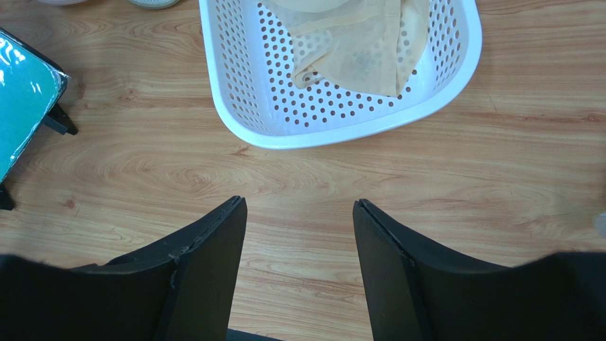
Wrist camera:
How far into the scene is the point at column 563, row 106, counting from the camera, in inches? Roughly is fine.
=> 12 in
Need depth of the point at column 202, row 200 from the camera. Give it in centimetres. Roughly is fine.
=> 37 cm
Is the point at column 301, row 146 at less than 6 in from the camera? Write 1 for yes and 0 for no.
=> 0
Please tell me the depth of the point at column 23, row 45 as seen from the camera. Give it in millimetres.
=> 384 mm
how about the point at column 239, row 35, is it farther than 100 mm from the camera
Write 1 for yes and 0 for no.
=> 1
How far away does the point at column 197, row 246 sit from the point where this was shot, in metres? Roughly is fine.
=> 0.09 m
